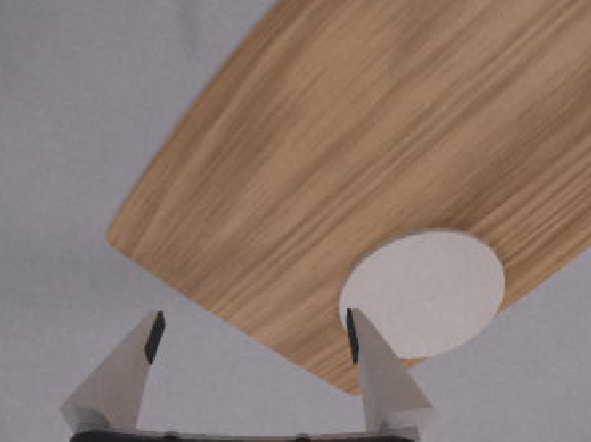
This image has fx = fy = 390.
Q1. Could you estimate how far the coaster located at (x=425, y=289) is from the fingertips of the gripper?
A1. Roughly 0.102 m

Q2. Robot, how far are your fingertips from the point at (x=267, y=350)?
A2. Roughly 0.103 m

